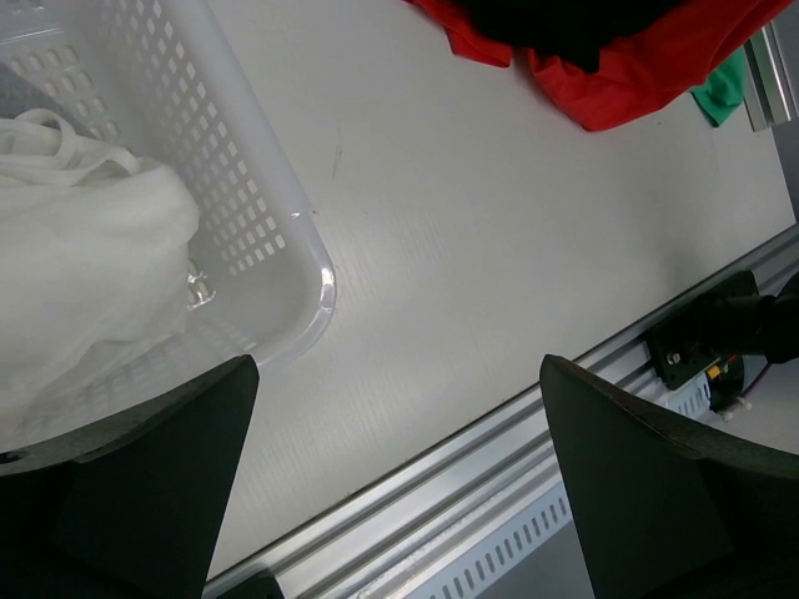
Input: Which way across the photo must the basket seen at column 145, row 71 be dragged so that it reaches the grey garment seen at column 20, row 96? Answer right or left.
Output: Left.
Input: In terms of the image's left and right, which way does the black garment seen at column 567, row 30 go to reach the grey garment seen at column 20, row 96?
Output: Left.
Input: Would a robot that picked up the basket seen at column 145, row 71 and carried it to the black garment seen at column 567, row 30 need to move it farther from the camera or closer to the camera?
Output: Farther.
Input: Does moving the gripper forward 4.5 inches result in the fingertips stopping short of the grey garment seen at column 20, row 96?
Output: Yes.
